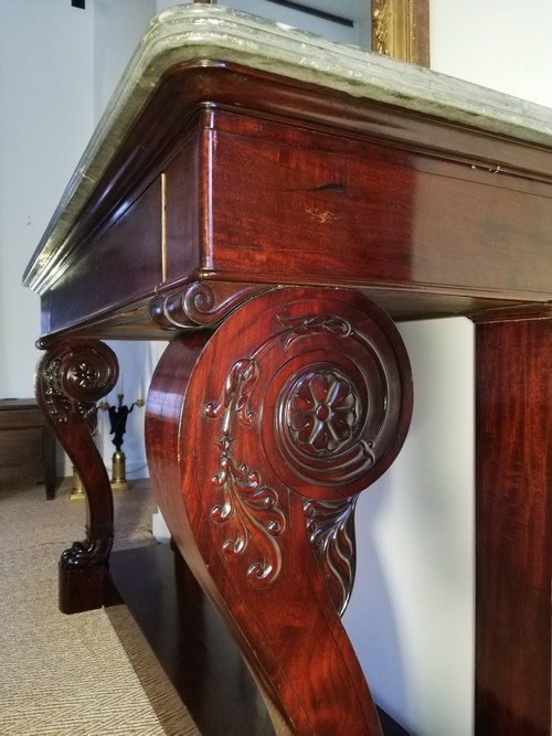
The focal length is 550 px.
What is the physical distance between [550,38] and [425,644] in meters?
0.80

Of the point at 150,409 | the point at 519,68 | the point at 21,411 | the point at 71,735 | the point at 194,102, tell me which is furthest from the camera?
the point at 21,411

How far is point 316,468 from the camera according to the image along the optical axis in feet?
1.40

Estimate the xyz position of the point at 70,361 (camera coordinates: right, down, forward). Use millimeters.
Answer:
(-499, -16, 1328)

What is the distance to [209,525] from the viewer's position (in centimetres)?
38

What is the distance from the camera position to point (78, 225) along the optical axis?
0.71 m

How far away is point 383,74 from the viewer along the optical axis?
1.15 feet

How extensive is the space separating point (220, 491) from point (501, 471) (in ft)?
1.32

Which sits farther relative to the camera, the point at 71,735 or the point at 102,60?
the point at 102,60

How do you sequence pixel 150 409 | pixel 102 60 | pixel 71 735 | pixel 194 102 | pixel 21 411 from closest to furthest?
pixel 194 102 → pixel 150 409 → pixel 71 735 → pixel 21 411 → pixel 102 60

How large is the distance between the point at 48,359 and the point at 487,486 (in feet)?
3.45

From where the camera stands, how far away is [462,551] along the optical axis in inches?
28.8

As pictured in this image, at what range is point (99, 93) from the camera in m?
3.17

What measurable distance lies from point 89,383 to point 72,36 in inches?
118

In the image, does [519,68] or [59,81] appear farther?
[59,81]

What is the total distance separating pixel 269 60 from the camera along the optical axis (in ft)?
1.06

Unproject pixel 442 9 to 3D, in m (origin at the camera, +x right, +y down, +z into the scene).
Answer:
(0.24, -0.51, 0.78)

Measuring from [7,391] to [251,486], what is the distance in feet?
10.5

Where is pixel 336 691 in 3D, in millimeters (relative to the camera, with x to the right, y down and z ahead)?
(47, 251, 425)

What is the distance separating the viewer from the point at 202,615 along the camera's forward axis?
1.07 meters

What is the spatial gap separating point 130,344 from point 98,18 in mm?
1998

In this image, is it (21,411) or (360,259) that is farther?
(21,411)

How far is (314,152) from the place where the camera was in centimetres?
38
